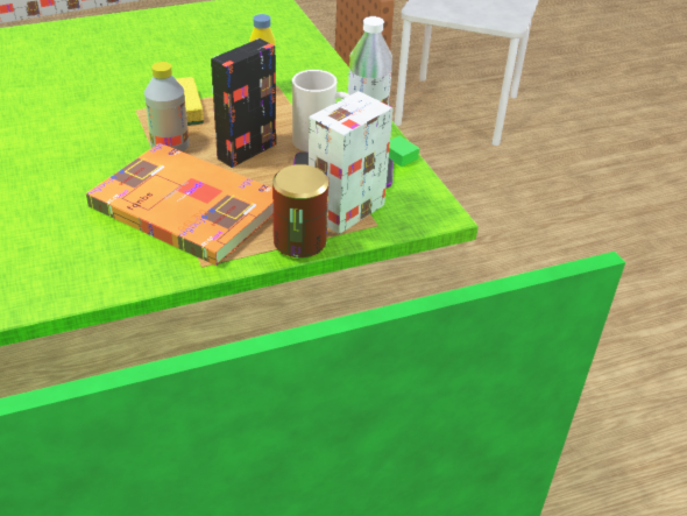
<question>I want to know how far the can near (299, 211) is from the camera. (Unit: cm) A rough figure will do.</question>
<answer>~106 centimetres</answer>
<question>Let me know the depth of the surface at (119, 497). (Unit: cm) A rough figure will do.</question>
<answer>~85 centimetres</answer>
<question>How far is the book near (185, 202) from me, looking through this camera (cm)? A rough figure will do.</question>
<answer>~117 centimetres</answer>
